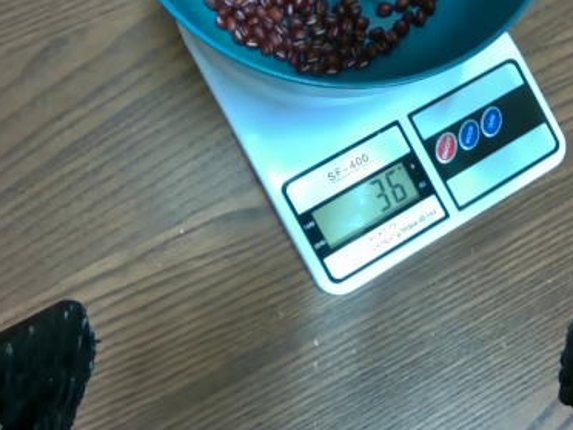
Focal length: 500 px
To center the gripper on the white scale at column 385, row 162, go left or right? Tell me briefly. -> It's right for the white scale at column 385, row 162.
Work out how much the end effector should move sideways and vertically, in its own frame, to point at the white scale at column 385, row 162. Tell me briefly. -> It's 2.4 centimeters right and 4.1 centimeters down.
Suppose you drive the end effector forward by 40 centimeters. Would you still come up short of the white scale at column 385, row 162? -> no
